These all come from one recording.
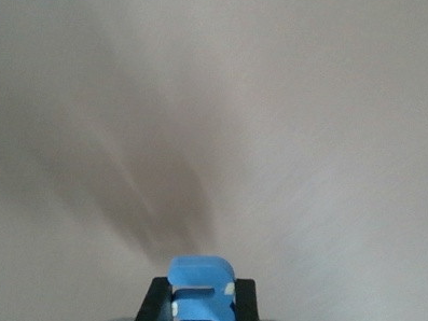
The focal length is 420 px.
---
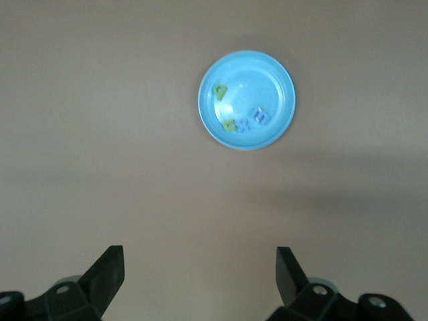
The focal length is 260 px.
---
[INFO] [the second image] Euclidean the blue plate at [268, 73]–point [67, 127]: 18.8 in.
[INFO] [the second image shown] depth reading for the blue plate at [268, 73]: 21.3 in.
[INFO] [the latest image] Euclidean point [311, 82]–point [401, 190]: 11.9 in.
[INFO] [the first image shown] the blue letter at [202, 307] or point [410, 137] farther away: Point [410, 137].
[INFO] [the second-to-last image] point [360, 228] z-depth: 7.8 in.
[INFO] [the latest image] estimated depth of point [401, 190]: 21.7 in.
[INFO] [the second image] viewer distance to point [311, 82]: 21.3 in.
